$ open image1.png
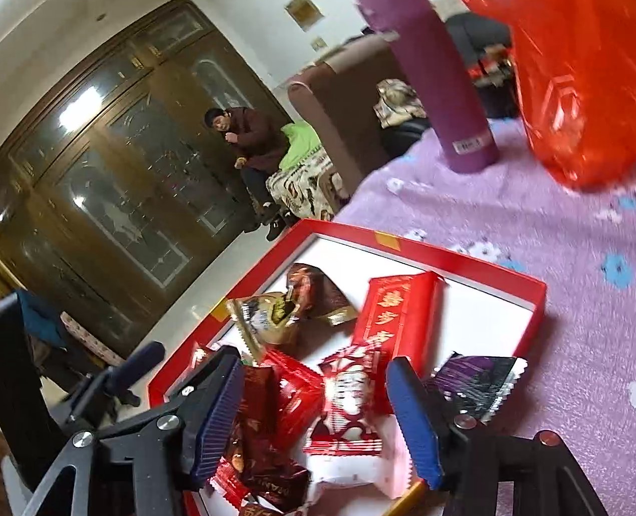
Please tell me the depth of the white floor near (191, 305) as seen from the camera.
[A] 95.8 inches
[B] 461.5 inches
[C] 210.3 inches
[A] 95.8 inches
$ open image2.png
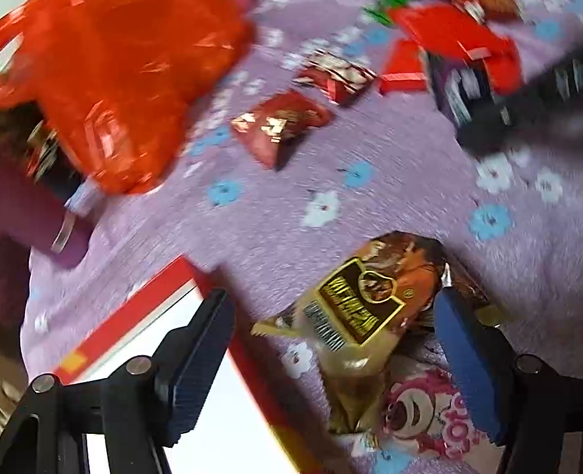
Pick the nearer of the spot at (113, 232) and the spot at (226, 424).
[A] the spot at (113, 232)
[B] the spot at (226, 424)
[B] the spot at (226, 424)
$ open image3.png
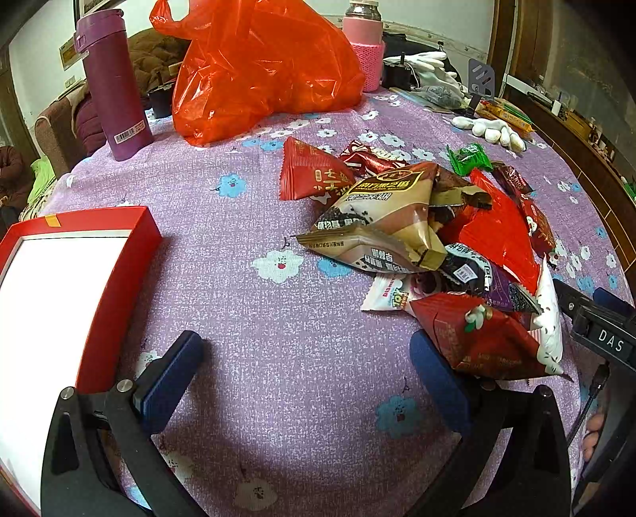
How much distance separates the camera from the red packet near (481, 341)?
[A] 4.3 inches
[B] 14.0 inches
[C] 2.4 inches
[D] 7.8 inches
[C] 2.4 inches
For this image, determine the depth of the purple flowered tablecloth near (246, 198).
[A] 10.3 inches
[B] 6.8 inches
[B] 6.8 inches
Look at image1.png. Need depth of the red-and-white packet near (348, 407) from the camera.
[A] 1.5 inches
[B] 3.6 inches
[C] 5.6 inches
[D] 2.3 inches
[C] 5.6 inches
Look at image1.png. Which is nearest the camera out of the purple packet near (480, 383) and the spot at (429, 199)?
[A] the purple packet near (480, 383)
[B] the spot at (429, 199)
[A] the purple packet near (480, 383)
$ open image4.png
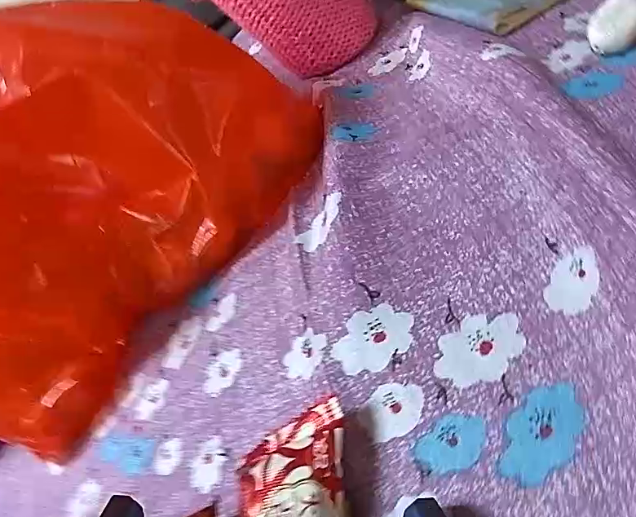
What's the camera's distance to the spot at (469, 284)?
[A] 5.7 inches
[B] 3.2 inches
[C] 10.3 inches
[A] 5.7 inches
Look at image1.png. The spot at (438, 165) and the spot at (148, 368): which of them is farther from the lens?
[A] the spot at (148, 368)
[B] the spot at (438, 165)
[B] the spot at (438, 165)
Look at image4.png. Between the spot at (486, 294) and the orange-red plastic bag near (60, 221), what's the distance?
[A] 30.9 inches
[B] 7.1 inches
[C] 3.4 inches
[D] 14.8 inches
[B] 7.1 inches
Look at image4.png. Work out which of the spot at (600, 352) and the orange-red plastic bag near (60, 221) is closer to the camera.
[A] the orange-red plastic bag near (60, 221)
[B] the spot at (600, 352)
[B] the spot at (600, 352)
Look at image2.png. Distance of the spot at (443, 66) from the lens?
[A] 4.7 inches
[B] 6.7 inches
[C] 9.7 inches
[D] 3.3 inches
[B] 6.7 inches
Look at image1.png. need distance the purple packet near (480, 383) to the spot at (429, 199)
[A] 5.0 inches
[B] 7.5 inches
[B] 7.5 inches
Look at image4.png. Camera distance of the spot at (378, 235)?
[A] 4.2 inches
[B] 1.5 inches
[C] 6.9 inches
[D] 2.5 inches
[C] 6.9 inches
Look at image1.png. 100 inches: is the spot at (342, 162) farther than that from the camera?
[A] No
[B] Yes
[A] No
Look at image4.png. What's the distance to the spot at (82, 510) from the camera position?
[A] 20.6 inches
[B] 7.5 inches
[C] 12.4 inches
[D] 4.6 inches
[B] 7.5 inches
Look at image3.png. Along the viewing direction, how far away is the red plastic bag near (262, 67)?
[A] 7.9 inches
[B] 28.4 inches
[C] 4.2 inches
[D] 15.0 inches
[A] 7.9 inches
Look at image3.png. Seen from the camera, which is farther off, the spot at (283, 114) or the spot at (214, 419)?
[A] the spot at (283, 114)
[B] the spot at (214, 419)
[A] the spot at (283, 114)
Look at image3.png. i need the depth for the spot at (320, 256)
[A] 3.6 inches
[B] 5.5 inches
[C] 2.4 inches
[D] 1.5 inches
[B] 5.5 inches
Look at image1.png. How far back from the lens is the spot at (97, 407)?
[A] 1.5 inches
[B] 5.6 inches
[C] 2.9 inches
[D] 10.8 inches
[B] 5.6 inches
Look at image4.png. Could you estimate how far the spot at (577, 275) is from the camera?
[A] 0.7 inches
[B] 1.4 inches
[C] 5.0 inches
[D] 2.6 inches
[C] 5.0 inches
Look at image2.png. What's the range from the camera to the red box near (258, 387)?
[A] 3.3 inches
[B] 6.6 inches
[B] 6.6 inches
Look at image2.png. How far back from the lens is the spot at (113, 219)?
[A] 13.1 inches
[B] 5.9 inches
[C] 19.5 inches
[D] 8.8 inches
[A] 13.1 inches
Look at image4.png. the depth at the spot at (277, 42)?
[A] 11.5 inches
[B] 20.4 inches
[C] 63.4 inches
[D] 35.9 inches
[A] 11.5 inches
